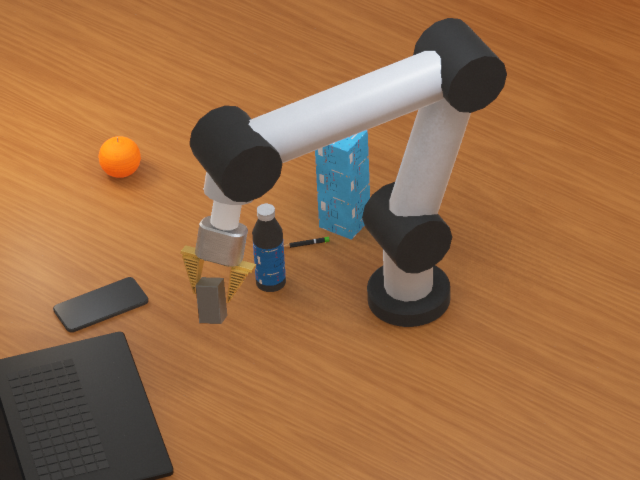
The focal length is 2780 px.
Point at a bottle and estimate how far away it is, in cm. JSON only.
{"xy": [268, 250], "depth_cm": 466.3}
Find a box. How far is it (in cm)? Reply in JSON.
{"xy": [343, 184], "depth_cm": 474.2}
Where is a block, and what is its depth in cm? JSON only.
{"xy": [211, 300], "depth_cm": 445.1}
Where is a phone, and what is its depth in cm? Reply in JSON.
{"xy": [100, 304], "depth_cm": 470.8}
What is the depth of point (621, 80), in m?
5.120
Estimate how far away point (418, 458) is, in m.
4.418
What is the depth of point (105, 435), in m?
4.468
